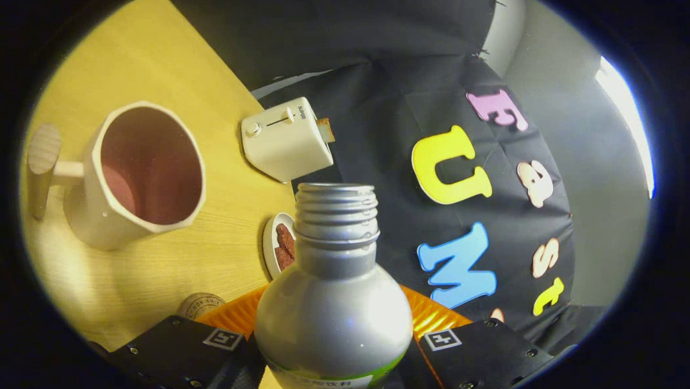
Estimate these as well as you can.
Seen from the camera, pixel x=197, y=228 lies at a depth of 22.8 cm.
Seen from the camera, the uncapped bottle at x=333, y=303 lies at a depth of 6.8 cm.
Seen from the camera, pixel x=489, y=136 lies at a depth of 78.6 cm.
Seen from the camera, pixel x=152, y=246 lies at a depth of 14.8 cm.
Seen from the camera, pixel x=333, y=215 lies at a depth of 7.4 cm.
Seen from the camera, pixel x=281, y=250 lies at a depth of 37.8 cm.
